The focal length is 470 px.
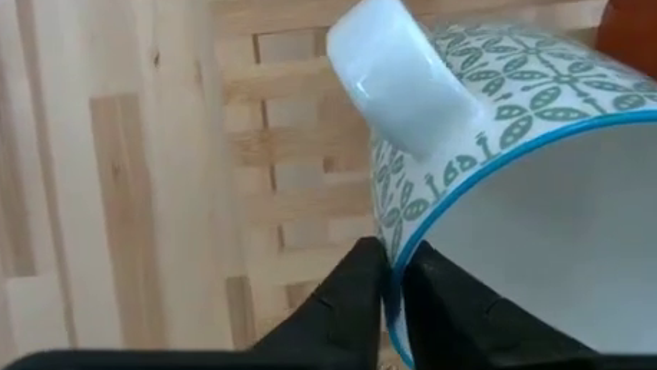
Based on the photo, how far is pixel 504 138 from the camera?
0.082 metres

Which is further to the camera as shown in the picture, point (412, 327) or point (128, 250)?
point (128, 250)

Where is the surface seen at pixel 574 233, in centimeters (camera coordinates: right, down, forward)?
(6.7, 1.3, 12.3)

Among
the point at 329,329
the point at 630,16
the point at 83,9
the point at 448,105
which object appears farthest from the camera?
the point at 83,9

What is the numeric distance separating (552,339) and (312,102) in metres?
0.152

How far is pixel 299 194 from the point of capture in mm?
204

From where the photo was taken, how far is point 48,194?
35.6 cm

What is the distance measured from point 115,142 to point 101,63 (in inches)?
2.33

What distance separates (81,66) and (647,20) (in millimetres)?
354

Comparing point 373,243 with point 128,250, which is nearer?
point 373,243

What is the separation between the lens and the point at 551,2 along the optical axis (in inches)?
7.48

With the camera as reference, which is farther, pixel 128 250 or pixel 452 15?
pixel 128 250

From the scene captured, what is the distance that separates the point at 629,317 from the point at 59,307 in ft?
1.249

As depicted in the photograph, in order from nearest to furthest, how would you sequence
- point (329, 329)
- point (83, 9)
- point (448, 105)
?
point (329, 329) < point (448, 105) < point (83, 9)

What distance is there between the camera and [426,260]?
91mm

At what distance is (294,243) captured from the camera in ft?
0.683

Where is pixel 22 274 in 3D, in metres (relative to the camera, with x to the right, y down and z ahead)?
(-0.232, 0.068, 0.361)

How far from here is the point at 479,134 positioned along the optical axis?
8.6cm

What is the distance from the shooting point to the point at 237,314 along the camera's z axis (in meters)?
0.359

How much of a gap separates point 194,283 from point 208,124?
0.121 metres

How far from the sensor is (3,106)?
35.0 centimetres

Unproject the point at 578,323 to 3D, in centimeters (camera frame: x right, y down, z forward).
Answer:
(6.2, 3.4, 11.3)

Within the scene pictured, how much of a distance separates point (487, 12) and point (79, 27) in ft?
0.978
